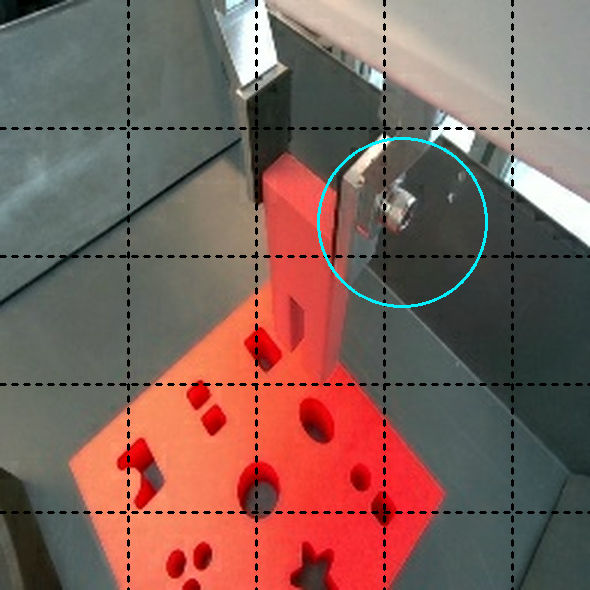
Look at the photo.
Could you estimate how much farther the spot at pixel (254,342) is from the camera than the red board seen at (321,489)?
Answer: 73 mm more distance.
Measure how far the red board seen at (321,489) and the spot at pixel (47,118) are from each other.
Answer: ~454 mm
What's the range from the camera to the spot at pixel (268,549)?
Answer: I'd say 282 mm.
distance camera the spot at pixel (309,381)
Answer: The depth is 346 mm.
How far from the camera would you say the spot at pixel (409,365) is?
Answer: About 413 mm.
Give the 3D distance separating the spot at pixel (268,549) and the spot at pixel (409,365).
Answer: My estimate is 222 mm.
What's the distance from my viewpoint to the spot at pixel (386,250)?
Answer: Roughly 432 mm.
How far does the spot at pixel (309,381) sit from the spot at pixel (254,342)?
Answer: ~69 mm
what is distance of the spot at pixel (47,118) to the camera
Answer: The depth is 438 mm.
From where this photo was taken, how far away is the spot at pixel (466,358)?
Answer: It's roughly 408 mm from the lens.
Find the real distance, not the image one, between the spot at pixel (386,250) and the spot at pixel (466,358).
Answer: Looks like 130 mm.
